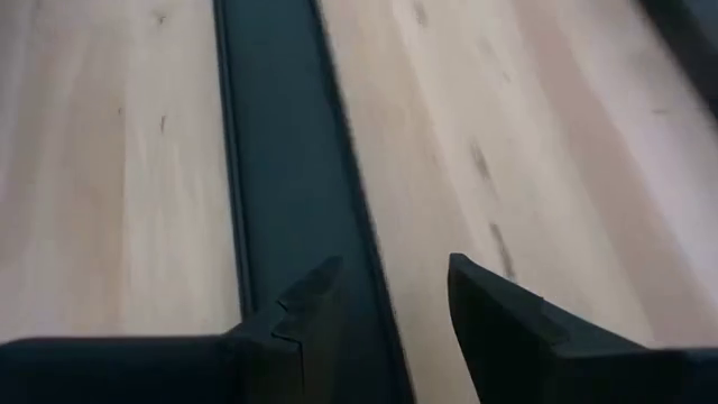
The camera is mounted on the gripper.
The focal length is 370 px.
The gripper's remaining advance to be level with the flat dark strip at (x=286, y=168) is 5.6 cm.
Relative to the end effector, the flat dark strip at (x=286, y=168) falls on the left.
